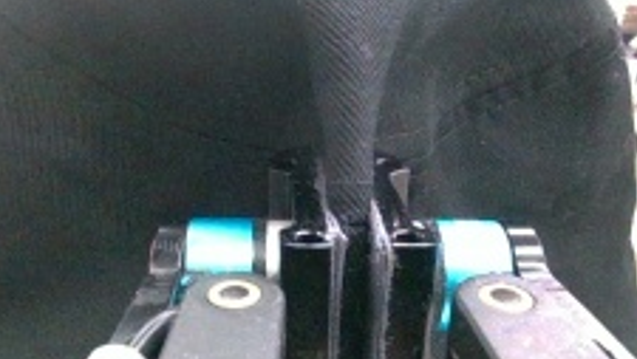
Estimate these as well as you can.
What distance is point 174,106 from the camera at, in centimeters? Around 11.8cm.
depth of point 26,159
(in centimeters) Around 11.6cm.
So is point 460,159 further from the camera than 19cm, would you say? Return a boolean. False
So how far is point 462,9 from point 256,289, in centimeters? Around 7.7cm.
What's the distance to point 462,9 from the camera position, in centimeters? Around 12.4cm.
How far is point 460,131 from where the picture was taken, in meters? Around 0.149m.
